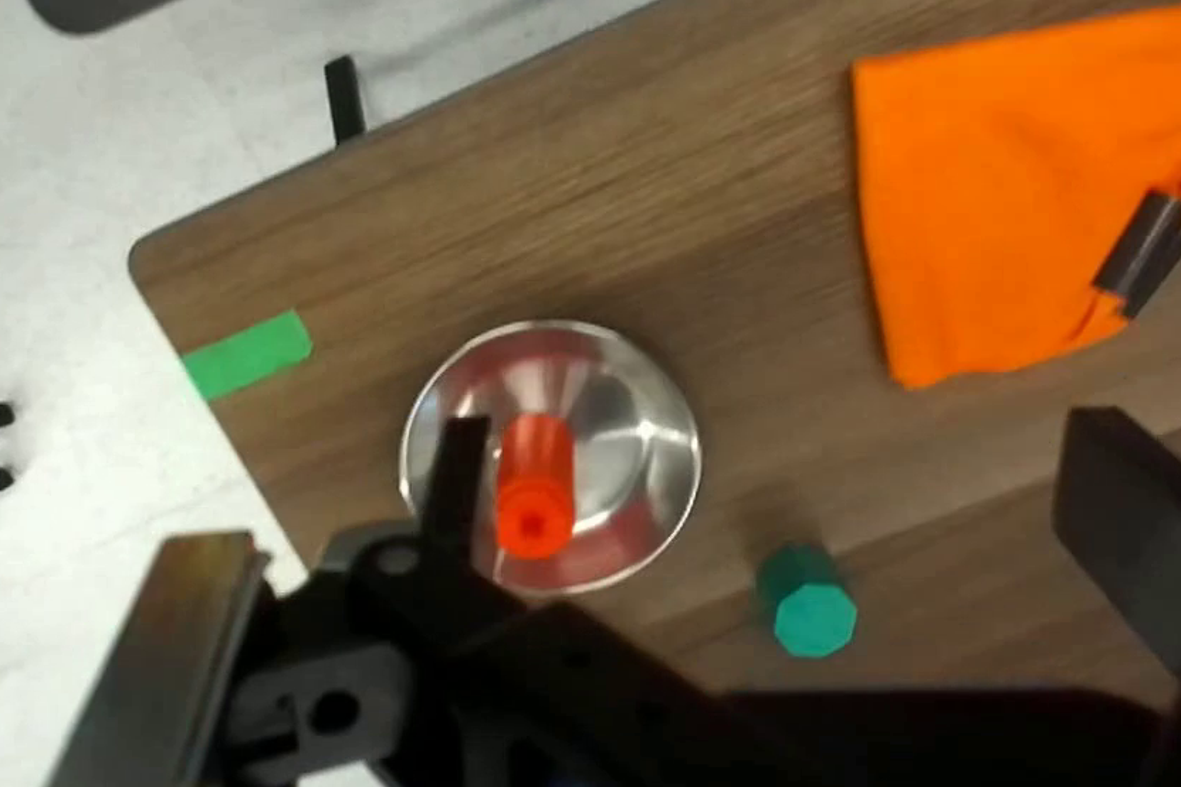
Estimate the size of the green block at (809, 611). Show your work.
Physical size ≈ 5.3 cm
Opposite edges: (779, 552), (831, 653)
Size in the image = √((831 − 779)² + (653 − 552)²) = 114 px
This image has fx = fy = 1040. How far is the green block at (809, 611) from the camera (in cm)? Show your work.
Depth = focal length × physical size ÷ size in the image = 1040 × 5.3 ÷ 114 = 48.4 cm
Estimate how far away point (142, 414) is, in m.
1.240
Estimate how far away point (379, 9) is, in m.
1.082
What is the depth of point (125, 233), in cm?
117.1
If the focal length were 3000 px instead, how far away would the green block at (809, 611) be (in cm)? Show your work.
Depth = focal length × physical size ÷ size in the image = 3000 × 5.3 ÷ 114 = 139.5 cm
